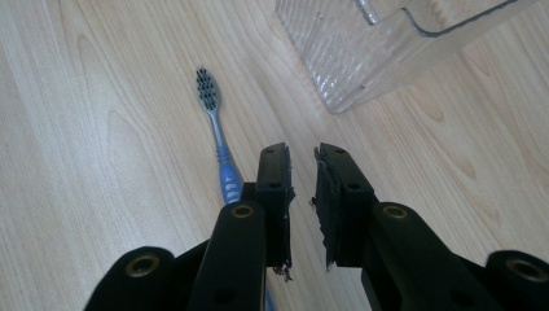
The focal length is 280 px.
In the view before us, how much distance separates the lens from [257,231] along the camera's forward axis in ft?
0.221

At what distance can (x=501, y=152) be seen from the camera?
223mm

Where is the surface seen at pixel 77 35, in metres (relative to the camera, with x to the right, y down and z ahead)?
(-0.136, -0.082, 0.193)

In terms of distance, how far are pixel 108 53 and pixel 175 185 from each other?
4.09 inches

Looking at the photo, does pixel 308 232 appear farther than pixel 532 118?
No

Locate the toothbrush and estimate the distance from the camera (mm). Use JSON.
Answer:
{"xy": [216, 139], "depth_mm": 189}

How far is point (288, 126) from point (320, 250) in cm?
8.8

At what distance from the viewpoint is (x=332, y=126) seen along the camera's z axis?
207 millimetres

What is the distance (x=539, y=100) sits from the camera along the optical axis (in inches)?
9.40

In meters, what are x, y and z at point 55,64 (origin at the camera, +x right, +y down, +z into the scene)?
(-0.146, -0.061, 0.187)

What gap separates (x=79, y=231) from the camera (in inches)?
6.66

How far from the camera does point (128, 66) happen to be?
0.636ft

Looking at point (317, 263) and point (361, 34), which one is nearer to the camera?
point (361, 34)

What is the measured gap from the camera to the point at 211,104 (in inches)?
7.46

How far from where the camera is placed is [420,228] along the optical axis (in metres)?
0.068

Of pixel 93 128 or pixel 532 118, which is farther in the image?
pixel 532 118

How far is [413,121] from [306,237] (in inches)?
4.83

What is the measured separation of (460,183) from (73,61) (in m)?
0.291
